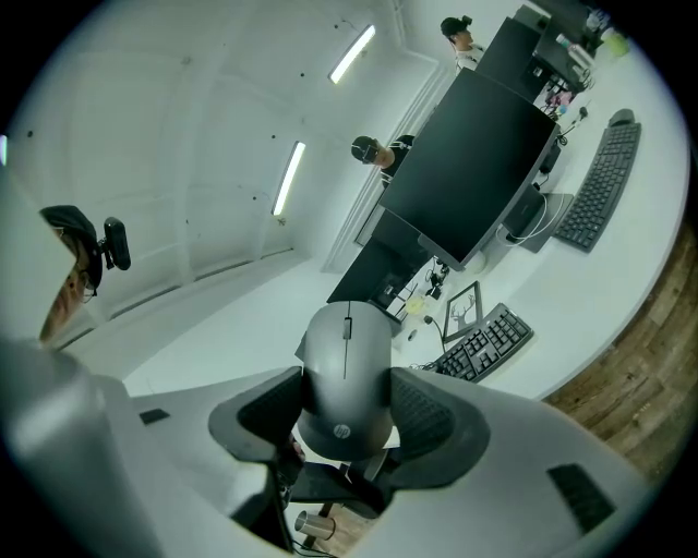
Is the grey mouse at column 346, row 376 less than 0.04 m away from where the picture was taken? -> No
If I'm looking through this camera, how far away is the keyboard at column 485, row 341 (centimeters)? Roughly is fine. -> 31 cm
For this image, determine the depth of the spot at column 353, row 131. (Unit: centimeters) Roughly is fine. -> 255 cm
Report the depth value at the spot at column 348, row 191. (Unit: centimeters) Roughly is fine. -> 312 cm
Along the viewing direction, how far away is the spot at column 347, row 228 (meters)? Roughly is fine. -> 3.46 m
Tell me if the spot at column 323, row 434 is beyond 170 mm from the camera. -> No
